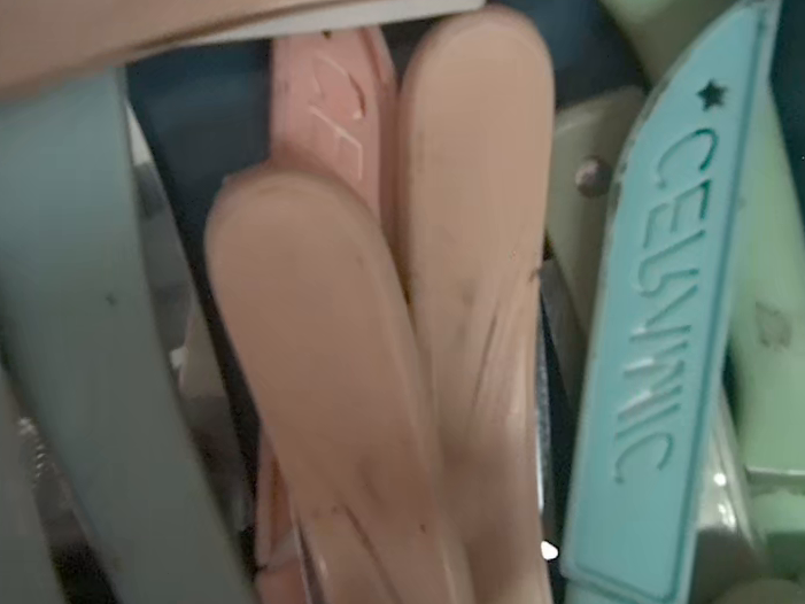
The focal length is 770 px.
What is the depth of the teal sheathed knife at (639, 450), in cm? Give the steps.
Real size ≈ 1.7 cm
Edges: (577, 442), (700, 459)
Size in pixels = √((700 − 577)² + (459 − 442)²) = 124 px
Depth = focal length × real size ÷ size in pixels = 770 × 1.7 ÷ 124 = 10.6 cm
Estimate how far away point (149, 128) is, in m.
0.108
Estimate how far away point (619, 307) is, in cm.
10.9
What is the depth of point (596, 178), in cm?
11.4
